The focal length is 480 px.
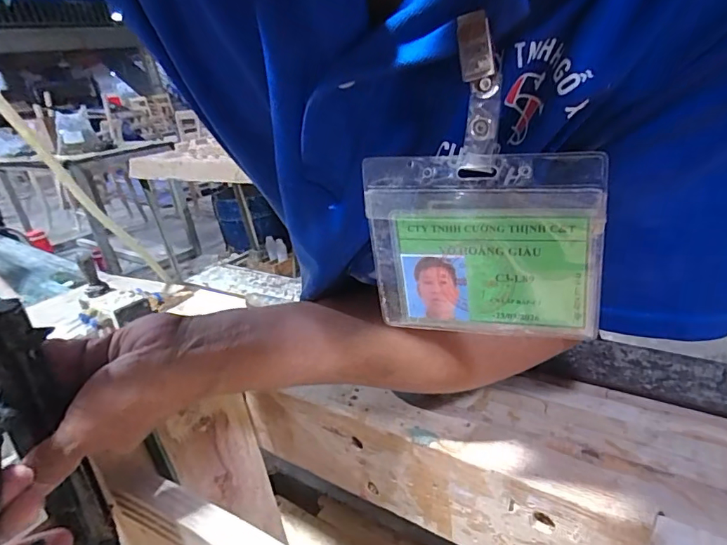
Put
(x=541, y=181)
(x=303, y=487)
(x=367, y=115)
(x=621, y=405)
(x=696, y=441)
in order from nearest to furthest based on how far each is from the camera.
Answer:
(x=541, y=181)
(x=367, y=115)
(x=696, y=441)
(x=621, y=405)
(x=303, y=487)

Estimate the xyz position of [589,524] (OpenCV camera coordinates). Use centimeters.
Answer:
(13.4, 14.9, 26.8)

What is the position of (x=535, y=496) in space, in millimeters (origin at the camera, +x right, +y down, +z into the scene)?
(107, 139, 285)

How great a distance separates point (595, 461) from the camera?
0.29 meters

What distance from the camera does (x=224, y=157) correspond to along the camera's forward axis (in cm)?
218.3

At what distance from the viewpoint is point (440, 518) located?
0.36m

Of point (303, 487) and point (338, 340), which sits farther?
point (303, 487)

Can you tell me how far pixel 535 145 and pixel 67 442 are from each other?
318mm

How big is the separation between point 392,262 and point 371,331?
93 mm

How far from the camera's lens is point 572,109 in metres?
0.17

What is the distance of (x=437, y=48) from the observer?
0.17 m

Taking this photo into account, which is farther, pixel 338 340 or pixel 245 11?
pixel 338 340

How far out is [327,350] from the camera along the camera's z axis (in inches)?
12.32

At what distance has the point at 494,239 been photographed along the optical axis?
199mm

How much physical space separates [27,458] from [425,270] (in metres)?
0.29

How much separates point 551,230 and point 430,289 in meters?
0.06

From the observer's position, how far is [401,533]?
699 millimetres

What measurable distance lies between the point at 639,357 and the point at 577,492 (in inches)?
6.62

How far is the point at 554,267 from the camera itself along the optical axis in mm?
193

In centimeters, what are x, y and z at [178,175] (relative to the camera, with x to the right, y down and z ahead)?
(-81.5, -43.6, 227.2)

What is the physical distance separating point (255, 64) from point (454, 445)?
10.57 inches

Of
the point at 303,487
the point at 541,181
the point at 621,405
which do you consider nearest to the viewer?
the point at 541,181

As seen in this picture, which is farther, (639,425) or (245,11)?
(639,425)
